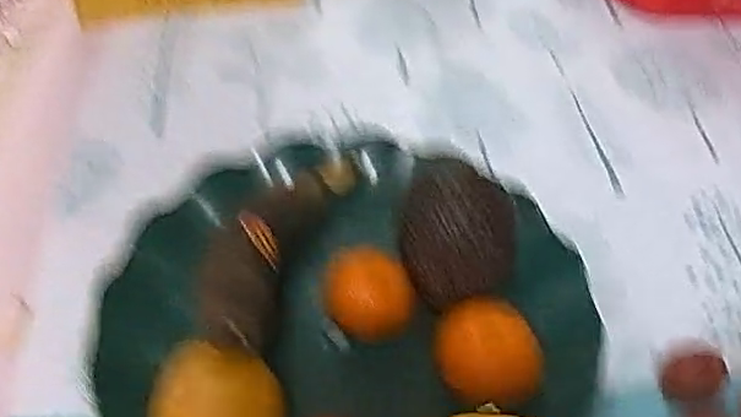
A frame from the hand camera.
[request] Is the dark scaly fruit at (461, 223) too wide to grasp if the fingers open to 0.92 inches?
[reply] yes
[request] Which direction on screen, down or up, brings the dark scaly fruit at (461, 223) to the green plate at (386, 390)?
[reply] down
